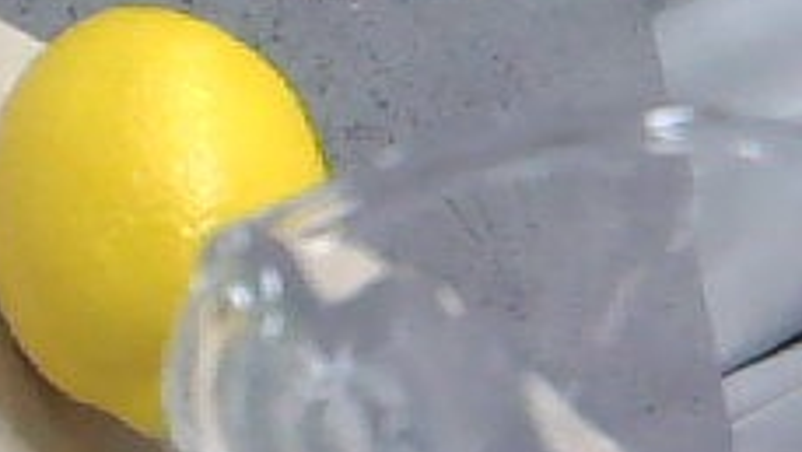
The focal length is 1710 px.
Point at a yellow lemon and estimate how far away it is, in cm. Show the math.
Pixel: (152, 211)
Opposite edges: (30, 358), (229, 32)
Size in the image = sqrt((229 - 30)**2 + (358 - 32)**2) = 382 px
Real size ~ 7.4 cm
Distance from the camera = focal length * real size / size in the image = 1710 * 7.4 / 382 = 33.1 cm
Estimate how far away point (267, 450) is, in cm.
8.7
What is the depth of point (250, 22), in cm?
49.7
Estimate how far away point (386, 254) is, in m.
0.106
